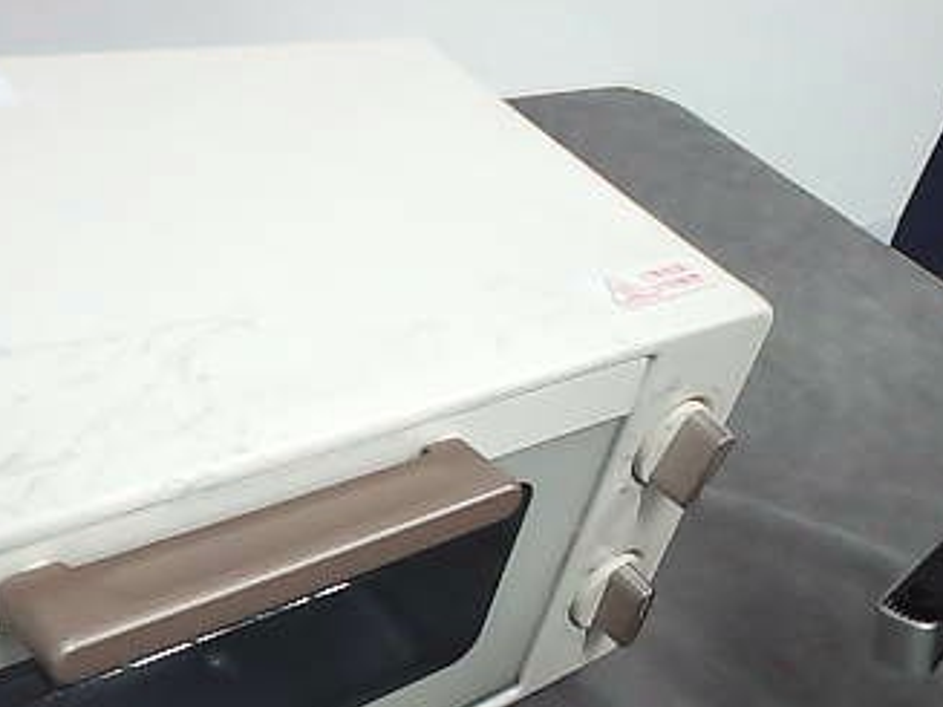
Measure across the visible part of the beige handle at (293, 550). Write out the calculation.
Real span ≈ 13.2 cm
Edges: (16, 636), (514, 482)
Apparent span = √((514 − 16)² + (636 − 482)²) = 521 px
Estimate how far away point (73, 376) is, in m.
0.32
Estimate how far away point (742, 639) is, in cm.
64.2
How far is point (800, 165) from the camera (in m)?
1.47
